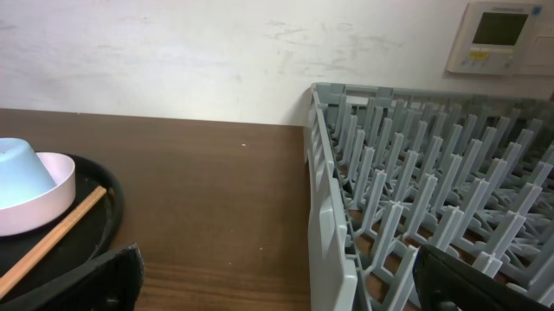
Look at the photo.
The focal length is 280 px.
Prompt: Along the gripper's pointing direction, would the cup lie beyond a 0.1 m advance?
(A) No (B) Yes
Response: B

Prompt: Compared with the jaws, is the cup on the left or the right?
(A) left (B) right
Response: A

